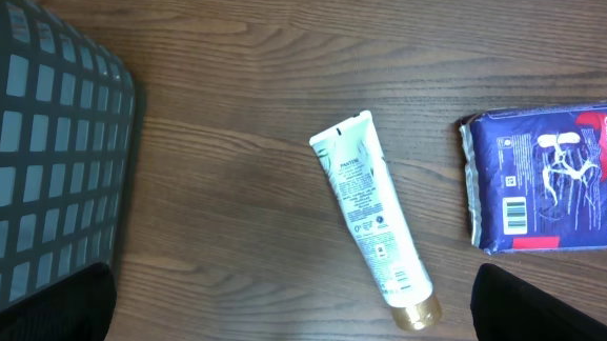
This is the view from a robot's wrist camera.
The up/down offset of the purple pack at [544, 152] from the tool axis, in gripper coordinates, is 5 cm down.
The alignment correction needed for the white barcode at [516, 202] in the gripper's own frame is 20 cm right and 9 cm down.
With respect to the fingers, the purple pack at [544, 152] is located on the right.
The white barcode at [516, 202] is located 29 cm from the end effector's fingertips.
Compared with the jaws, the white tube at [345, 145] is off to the right.
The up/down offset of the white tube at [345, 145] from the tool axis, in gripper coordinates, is 7 cm down.
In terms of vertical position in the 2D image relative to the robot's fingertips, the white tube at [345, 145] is further up.
